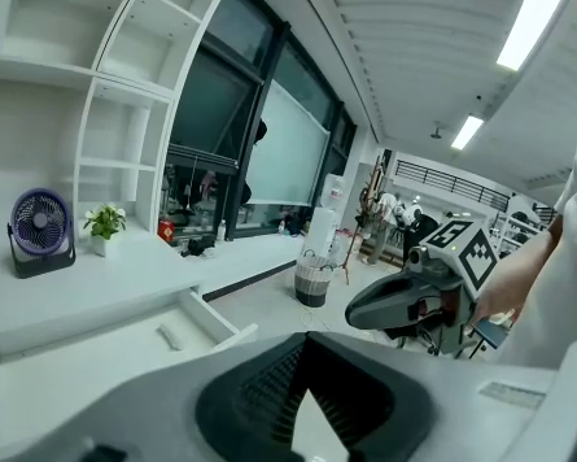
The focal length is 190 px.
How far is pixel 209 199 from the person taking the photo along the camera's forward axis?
1731mm

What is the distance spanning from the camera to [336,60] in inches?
71.78

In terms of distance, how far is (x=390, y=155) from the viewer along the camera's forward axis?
15.434 feet

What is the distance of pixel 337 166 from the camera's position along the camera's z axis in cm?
343.4

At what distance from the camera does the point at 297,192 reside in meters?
2.73

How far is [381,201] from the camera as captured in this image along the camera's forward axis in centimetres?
304.8

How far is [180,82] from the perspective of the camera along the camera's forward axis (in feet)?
1.85

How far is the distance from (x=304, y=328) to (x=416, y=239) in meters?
1.16

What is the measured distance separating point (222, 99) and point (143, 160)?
3.324ft

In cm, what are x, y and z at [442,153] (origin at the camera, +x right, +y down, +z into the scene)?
(338.0, -175.8, 347.0)

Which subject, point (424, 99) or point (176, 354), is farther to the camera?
point (424, 99)

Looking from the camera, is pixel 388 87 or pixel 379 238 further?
pixel 379 238

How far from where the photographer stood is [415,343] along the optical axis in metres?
1.44

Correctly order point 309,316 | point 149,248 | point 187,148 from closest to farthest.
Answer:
point 149,248 → point 187,148 → point 309,316

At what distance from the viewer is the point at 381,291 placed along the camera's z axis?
8.83 inches

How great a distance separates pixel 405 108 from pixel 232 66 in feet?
9.15

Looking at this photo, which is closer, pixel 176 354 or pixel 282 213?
pixel 176 354

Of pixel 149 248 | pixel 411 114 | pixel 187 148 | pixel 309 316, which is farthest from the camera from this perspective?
pixel 411 114

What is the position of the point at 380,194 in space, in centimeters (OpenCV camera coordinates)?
(156.2, -64.4, 310.7)

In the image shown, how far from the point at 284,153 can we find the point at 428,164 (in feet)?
14.15

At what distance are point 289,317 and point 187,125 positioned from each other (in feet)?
5.58

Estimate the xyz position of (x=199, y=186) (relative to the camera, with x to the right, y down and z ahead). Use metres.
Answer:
(-0.761, -0.385, 1.578)

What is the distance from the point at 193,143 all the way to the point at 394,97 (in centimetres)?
292.8
